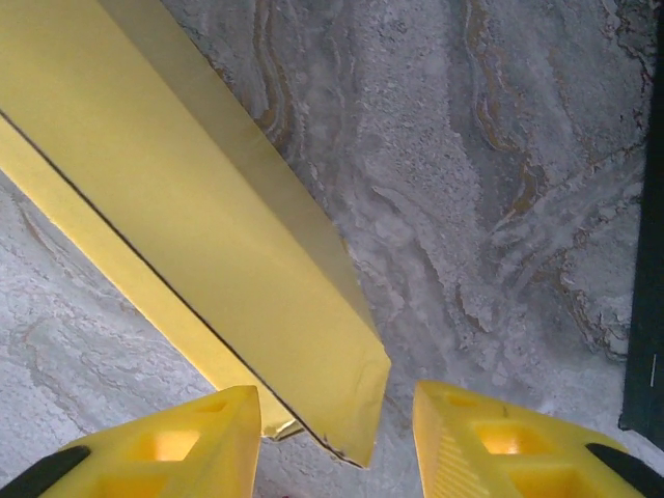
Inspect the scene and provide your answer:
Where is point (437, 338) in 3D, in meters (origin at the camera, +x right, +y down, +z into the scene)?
(0.065, 0.056, 0.253)

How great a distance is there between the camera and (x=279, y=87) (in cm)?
20.9

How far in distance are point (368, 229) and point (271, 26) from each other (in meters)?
0.12

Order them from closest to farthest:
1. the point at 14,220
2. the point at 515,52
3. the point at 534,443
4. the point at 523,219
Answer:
the point at 534,443 → the point at 14,220 → the point at 515,52 → the point at 523,219

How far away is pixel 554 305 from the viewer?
263mm

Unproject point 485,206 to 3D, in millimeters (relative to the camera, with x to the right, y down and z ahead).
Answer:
(91, -25, 242)

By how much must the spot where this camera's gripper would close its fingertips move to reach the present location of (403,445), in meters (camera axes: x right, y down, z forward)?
(0.045, 0.093, 0.171)

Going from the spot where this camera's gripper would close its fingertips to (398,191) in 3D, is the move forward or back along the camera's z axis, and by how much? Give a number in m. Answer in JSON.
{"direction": "forward", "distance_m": 0.138}

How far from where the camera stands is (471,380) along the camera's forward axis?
26.3 centimetres

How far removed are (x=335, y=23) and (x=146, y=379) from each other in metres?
0.22

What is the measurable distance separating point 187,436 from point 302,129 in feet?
0.57

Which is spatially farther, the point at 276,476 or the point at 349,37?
the point at 276,476

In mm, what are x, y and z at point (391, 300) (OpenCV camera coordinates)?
(35, 30, 243)

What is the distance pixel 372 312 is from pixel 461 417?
17.0cm

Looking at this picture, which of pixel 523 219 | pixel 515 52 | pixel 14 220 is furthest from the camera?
pixel 523 219

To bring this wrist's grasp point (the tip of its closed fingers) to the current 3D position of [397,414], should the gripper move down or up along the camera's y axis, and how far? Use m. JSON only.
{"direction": "down", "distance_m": 0.070}

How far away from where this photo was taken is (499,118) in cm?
23.3

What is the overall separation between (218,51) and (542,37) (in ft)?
0.59

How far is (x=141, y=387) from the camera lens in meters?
0.23

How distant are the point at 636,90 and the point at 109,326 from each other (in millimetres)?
337

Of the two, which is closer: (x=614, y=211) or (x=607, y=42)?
(x=607, y=42)

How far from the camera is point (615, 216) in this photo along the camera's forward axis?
0.26 meters

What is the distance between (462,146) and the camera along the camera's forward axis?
0.763 ft

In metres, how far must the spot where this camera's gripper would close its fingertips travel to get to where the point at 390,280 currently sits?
0.15

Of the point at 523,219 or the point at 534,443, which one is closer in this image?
the point at 534,443

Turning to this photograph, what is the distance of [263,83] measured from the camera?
0.682ft

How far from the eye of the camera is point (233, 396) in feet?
0.27
